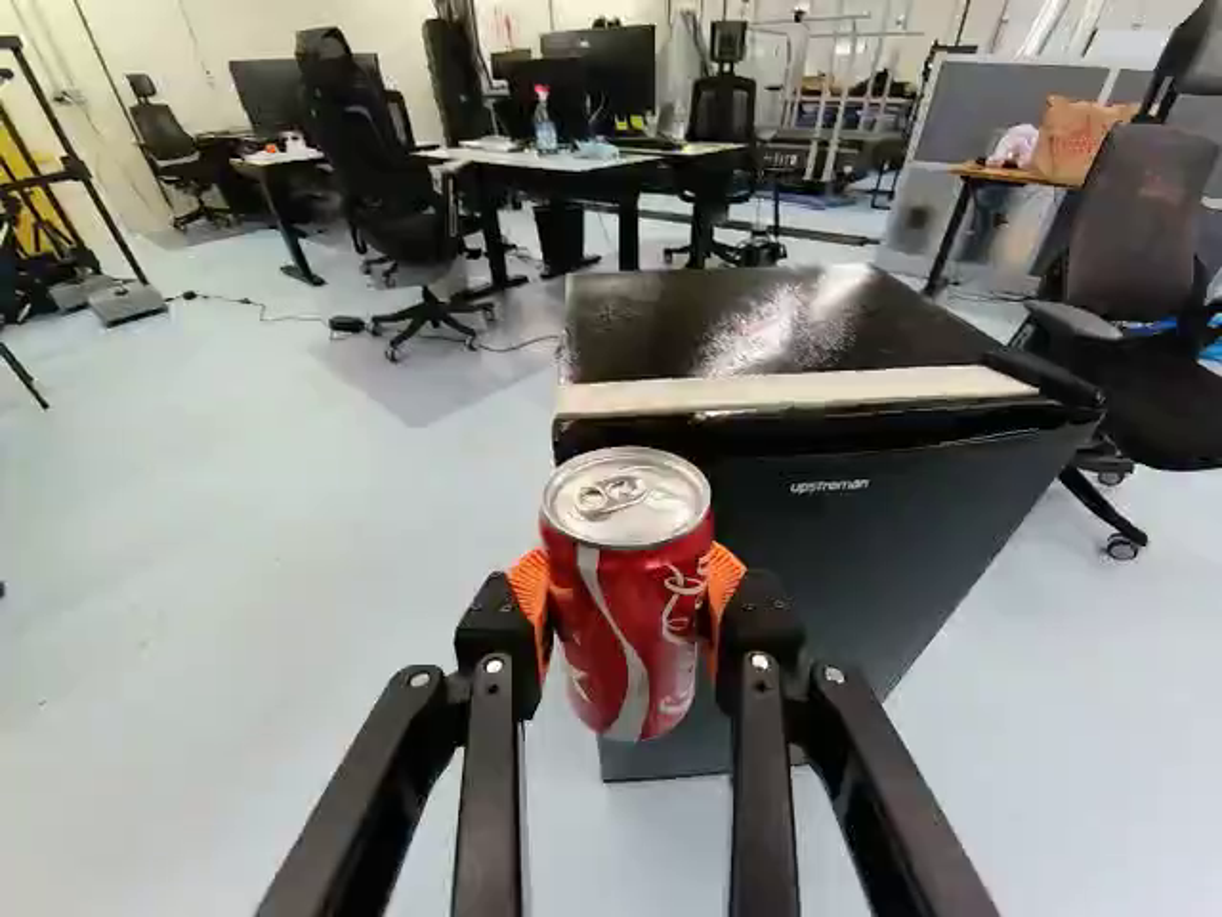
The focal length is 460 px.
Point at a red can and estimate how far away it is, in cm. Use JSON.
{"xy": [625, 520], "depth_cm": 13.7}
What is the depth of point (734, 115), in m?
2.307
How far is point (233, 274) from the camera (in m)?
3.417
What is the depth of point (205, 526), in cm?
139.9
